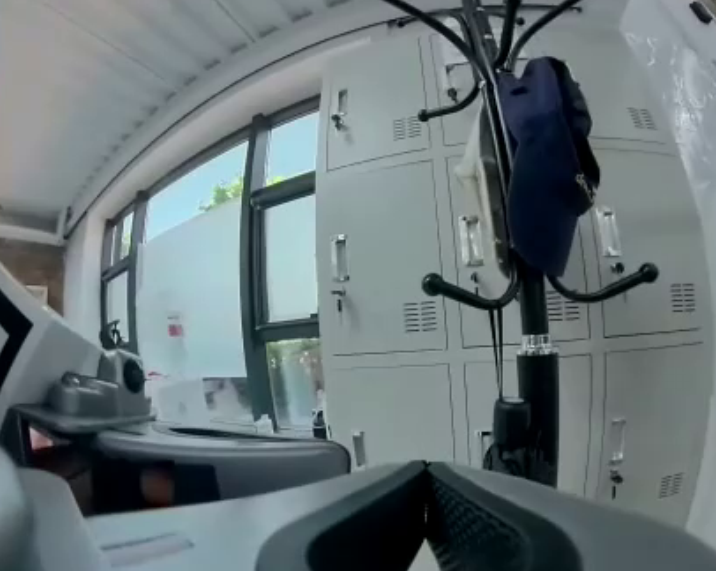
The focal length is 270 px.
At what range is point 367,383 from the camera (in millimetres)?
547

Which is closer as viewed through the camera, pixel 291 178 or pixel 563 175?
pixel 563 175

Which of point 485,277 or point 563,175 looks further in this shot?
point 485,277

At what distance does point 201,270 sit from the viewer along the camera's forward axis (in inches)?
78.51

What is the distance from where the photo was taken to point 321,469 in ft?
0.258

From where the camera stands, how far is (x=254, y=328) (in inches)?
64.74

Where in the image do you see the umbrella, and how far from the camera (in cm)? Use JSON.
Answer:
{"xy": [524, 425], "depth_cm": 21.4}

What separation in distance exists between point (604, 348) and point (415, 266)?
1.362ft

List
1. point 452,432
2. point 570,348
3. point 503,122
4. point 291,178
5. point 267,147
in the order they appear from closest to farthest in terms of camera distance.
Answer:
point 503,122 → point 570,348 → point 452,432 → point 291,178 → point 267,147

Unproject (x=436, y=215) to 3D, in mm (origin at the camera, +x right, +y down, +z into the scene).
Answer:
(155, -147, 535)

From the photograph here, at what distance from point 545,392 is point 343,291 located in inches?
17.72

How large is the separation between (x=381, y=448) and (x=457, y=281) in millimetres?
396

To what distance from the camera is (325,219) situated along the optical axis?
0.646 meters

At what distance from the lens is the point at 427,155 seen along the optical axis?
0.563 metres

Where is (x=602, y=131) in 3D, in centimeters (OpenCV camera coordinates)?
(50.8, -38.4, 41.1)

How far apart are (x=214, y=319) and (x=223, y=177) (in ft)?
3.576

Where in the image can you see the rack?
(489,83)

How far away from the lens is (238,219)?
1881 mm

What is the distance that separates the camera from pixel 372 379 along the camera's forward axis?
1.780 ft
